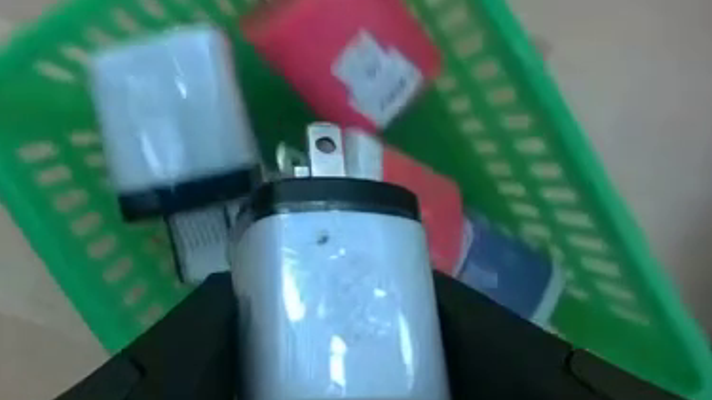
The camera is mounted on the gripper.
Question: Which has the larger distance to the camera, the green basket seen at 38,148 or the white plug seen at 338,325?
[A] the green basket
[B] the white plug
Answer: [A] the green basket

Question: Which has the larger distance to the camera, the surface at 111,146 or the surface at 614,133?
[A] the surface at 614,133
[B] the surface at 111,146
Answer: [A] the surface at 614,133

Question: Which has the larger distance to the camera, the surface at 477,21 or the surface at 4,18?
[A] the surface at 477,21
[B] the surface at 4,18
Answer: [B] the surface at 4,18

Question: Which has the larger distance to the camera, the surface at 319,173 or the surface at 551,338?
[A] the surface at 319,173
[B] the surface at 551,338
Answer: [A] the surface at 319,173

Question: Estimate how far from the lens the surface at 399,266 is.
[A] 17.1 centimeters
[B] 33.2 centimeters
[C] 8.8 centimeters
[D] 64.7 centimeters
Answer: [C] 8.8 centimeters

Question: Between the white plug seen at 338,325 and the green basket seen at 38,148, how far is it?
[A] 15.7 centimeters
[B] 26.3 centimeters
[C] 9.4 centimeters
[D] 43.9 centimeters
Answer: [C] 9.4 centimeters

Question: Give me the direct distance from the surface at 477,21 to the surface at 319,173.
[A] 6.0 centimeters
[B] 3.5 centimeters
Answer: [A] 6.0 centimeters

